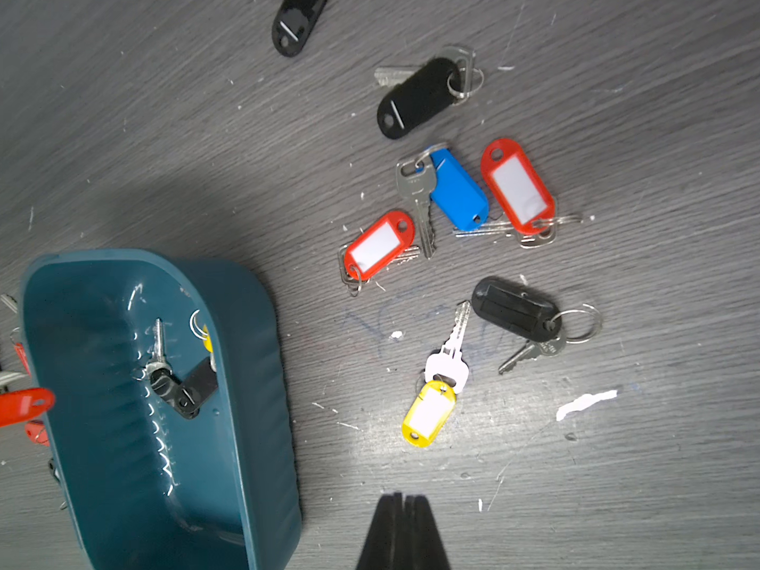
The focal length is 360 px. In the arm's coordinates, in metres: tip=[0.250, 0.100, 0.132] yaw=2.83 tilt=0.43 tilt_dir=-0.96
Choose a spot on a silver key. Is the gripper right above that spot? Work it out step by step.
Silver key: at (537, 349)
Going straight down, the gripper lands at: (489, 355)
Error right in the image ≈ 0.027 m
Error up in the image ≈ 0.008 m
Image right, in the arm's axes = (cos(yaw), sin(yaw)) = (cos(2.83), sin(2.83)) = (-0.952, 0.307)
Image up, in the arm's axes = (-sin(yaw), cos(yaw)) = (-0.307, -0.952)
Move = error right × image right + error up × image up = 0.027 × (-0.952, 0.307) + 0.008 × (-0.307, -0.952) = (-0.028, 0.001) m
New position = tip + move = (0.250, 0.100) + (-0.028, 0.001) = (0.222, 0.101) m
Length of the move = √((-0.028)² + 0.001²) = 0.028 m
Lined up (within 0.02 m)? 0.028 ≥ 0.02, so no
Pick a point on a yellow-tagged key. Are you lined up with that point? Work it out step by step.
Yellow-tagged key: at (427, 415)
Going straight down, the gripper lands at: (489, 355)
Error right in the image ≈ -0.036 m
Error up in the image ≈ -0.039 m
Image right, in the arm's axes = (cos(yaw), sin(yaw)) = (cos(2.83), sin(2.83)) = (-0.952, 0.307)
Image up, in the arm's axes = (-sin(yaw), cos(yaw)) = (-0.307, -0.952)
Move = error right × image right + error up × image up = -0.036 × (-0.952, 0.307) + (-0.039) × (-0.307, -0.952) = (0.046, 0.026) m
New position = tip + move = (0.250, 0.100) + (0.046, 0.026) = (0.296, 0.126) m
Length of the move = √(0.046² + 0.026²) = 0.053 m
Lined up (within 0.02 m)? 0.053 ≥ 0.02, so no
